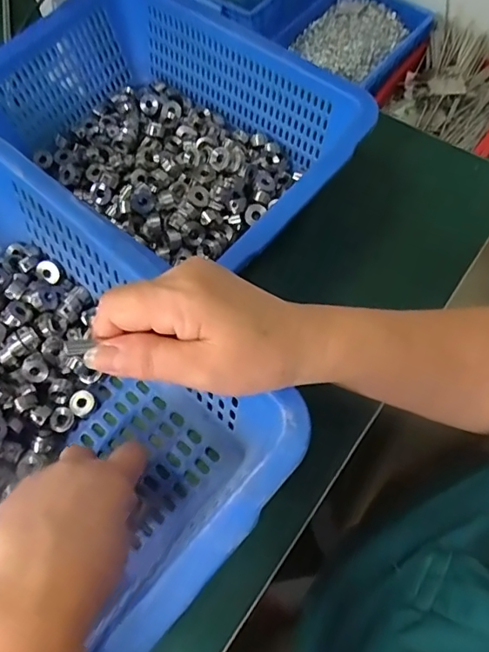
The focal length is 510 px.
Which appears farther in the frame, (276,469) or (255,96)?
(255,96)

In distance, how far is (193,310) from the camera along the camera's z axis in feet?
0.807

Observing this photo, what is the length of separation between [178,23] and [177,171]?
158mm

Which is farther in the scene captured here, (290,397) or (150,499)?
(150,499)

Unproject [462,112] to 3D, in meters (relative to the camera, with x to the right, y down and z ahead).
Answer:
(0.608, -0.597, 1.443)

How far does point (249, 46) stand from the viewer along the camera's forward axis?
44.7 cm

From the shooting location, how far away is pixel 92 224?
35.2 cm

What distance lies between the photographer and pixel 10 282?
0.407 m

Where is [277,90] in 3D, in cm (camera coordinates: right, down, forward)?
(2.9, -21.1, 45.9)

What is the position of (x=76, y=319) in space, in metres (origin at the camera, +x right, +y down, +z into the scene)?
(-0.136, -0.005, 0.409)

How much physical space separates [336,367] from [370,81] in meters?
1.531

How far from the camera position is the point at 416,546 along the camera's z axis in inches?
10.69

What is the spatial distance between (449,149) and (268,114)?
189 millimetres

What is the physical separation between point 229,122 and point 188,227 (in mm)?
167

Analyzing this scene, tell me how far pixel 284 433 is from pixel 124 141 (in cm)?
32.9

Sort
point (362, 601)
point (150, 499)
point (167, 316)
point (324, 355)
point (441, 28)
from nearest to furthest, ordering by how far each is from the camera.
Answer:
point (167, 316) < point (324, 355) < point (362, 601) < point (150, 499) < point (441, 28)

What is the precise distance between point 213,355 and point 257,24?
4.827ft

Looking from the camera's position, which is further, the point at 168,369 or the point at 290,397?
the point at 290,397

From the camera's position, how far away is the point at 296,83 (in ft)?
1.449

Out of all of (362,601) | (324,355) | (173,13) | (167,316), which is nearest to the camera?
(167,316)

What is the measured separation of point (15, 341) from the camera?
0.387m

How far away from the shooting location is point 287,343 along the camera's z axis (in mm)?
262

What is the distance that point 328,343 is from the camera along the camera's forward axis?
0.276 meters
